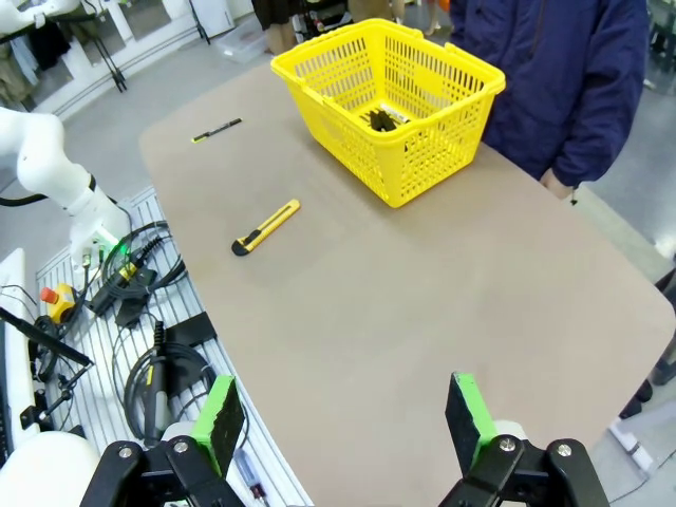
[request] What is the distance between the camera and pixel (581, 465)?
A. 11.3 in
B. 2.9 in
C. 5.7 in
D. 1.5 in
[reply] B
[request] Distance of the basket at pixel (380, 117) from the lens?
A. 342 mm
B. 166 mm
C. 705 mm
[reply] C
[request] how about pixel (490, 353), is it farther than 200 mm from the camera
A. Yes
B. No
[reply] A
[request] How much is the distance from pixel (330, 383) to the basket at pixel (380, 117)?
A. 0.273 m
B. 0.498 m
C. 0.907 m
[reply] B
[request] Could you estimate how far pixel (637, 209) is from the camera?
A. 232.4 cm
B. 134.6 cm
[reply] B
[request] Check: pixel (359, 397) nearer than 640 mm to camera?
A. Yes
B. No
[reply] A
